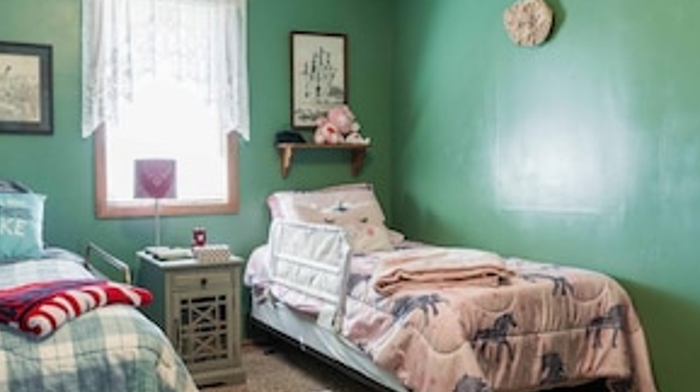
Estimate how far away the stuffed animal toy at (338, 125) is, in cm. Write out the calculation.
Endpoints: (312, 139), (370, 139)
Physical size ≈ 36.6 cm
Size in the image = 370 - 312 = 58 px
Focal length ≈ 680 px
Depth = focal length · physical size / size in the image = 680 · 36.6 / 58 = 429.1 cm
